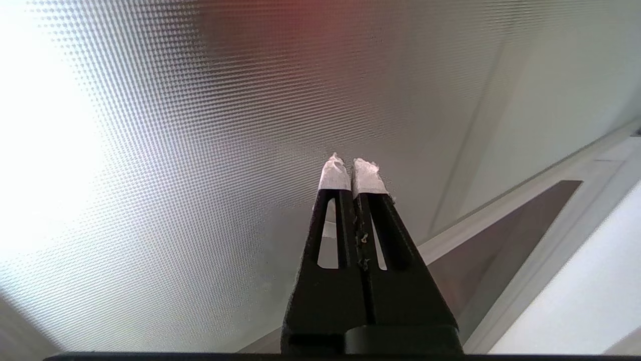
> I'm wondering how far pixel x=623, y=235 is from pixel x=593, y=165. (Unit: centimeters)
I'd say 11.9 cm.
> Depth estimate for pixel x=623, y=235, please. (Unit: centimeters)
It's roughly 45.1 cm from the lens.
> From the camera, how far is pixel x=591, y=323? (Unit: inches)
Approximately 19.9 in.
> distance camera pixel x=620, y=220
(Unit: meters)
I'd estimate 0.452 m.
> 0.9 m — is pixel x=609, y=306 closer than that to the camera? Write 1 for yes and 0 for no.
1
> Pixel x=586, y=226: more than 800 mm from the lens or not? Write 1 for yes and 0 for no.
0
